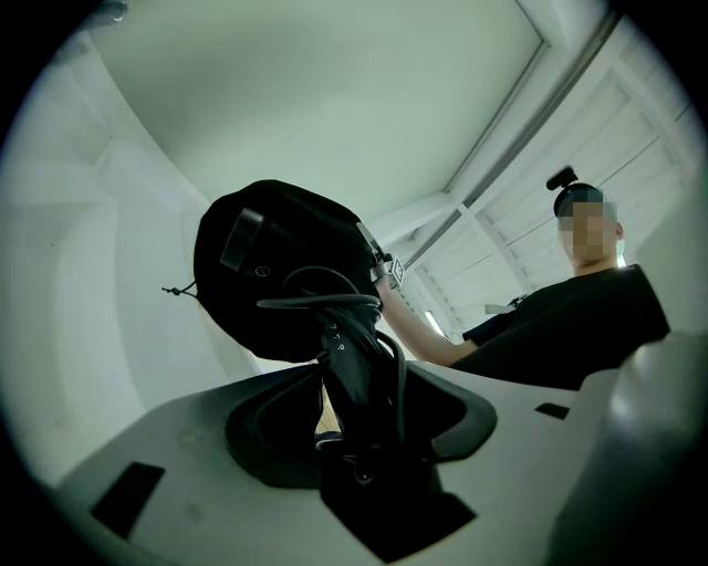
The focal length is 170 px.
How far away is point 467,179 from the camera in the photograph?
1.260 meters

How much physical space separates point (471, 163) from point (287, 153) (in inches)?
61.09

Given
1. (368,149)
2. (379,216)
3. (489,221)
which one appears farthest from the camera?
(489,221)

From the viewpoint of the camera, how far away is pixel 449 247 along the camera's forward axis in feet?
7.544

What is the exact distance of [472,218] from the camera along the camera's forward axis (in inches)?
60.42

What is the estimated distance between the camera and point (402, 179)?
98.0 centimetres

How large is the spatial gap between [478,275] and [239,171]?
2.784 meters

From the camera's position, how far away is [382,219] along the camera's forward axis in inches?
51.30

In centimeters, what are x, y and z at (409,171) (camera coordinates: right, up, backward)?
(35.5, 72.1, -94.2)

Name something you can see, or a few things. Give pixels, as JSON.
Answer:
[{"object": "hair dryer", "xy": [352, 370]}, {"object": "black bag", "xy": [278, 260]}]

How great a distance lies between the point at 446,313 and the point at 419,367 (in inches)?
135.39

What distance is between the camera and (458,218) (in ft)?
5.739

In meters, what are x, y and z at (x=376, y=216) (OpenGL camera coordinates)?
(0.168, 0.522, -1.251)

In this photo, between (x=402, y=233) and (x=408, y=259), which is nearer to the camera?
(x=402, y=233)

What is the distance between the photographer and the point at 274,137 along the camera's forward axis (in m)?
0.374

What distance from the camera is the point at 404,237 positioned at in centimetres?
232.0

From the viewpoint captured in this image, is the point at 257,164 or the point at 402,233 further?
the point at 402,233

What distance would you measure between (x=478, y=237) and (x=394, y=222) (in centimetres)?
134.0
